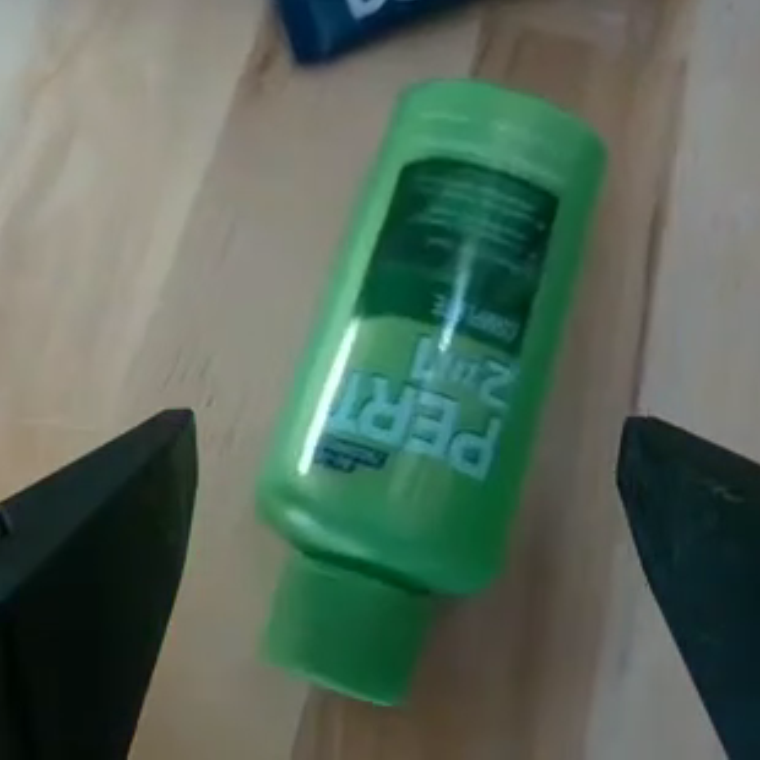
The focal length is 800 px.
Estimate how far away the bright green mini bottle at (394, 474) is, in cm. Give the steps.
Physical size ≈ 9.7 cm
Opposite edges: (332, 688), (508, 88)
Size in pixels = √((508 − 332)² + (688 − 88)²) = 625 px
Distance = focal length × physical size ÷ size in pixels = 800 × 9.7 ÷ 625 = 12.4 cm
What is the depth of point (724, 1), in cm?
17.3
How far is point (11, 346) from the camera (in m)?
0.143
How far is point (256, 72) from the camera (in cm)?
16.3
